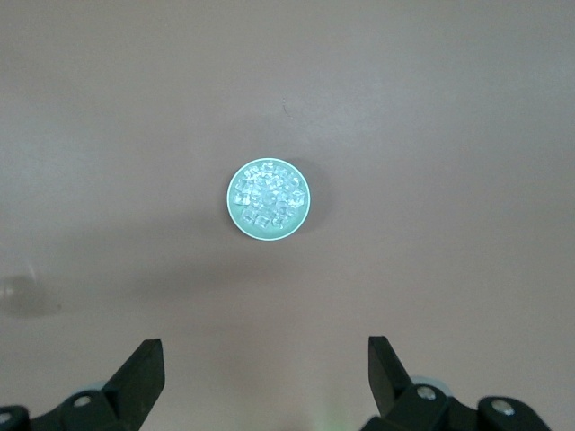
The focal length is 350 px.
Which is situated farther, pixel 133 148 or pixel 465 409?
pixel 133 148

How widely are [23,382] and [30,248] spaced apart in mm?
270

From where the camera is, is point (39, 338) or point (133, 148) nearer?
point (133, 148)

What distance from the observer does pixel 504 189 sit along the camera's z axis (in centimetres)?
62.2

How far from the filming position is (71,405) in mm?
101

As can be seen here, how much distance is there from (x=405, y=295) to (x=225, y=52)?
538 millimetres

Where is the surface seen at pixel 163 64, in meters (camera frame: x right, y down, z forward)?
(-0.209, -0.255, 0.576)

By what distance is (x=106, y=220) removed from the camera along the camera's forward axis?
61.8 centimetres

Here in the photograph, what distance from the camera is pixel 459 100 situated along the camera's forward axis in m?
0.595

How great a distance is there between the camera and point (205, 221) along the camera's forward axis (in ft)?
2.039

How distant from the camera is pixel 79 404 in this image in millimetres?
100

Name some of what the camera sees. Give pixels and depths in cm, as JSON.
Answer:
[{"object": "bowl", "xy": [235, 215], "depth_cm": 57.7}]

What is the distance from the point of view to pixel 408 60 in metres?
0.582

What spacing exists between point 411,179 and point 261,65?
324 mm

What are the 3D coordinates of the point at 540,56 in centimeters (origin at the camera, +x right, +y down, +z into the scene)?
(42.6, -27.3, 58.4)

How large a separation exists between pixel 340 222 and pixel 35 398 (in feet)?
2.236

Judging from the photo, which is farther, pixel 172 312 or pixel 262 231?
pixel 172 312

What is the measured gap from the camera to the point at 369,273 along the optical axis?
0.644 meters
